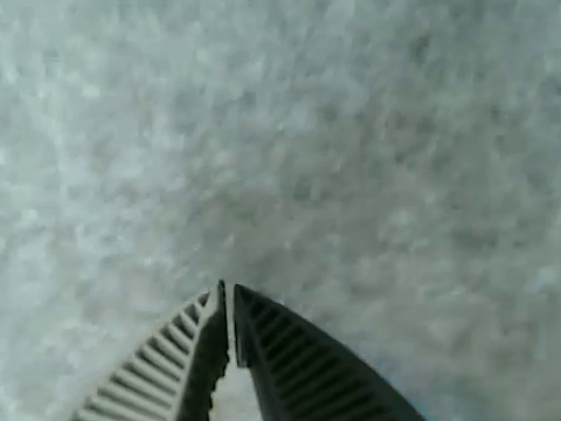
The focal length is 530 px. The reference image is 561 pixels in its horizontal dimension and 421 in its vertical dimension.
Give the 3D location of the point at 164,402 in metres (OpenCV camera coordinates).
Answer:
(-0.020, 0.032, 0.088)

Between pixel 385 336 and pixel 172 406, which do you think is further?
pixel 385 336

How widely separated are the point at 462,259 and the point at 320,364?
51 mm

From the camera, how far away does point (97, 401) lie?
0.09 m

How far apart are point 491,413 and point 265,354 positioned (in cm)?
6.9

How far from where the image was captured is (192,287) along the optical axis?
132 millimetres

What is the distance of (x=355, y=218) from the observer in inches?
4.98

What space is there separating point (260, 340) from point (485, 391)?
65mm

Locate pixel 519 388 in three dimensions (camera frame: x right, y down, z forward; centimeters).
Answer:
(5.9, 4.4, 12.8)

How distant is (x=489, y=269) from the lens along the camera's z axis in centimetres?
12.5

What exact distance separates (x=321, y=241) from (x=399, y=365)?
0.04 meters

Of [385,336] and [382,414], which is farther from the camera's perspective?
[385,336]

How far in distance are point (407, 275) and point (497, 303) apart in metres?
0.02

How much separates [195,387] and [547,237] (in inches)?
3.42

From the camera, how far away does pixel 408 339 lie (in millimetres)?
128

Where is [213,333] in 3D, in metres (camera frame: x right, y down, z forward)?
(-0.014, 0.026, 0.108)

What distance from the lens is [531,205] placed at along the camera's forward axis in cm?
12.3

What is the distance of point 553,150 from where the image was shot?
0.12 meters

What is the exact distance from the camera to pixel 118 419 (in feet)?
0.28

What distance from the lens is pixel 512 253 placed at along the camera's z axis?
12.4 centimetres
